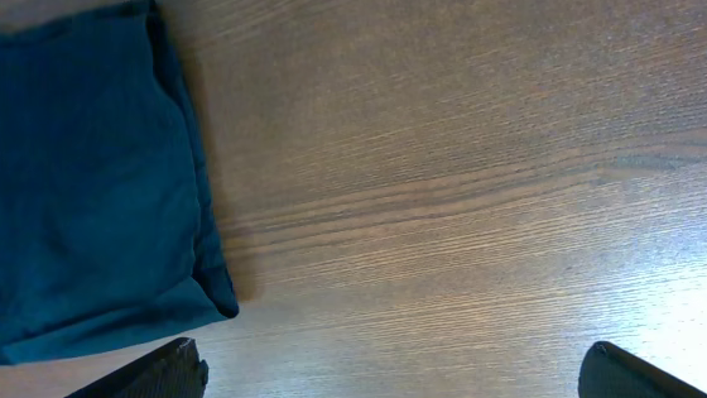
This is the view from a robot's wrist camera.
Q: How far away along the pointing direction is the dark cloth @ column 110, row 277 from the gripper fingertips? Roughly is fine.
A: 236 millimetres.
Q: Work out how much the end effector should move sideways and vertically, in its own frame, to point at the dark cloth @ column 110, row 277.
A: 256 millimetres left and 136 millimetres down.
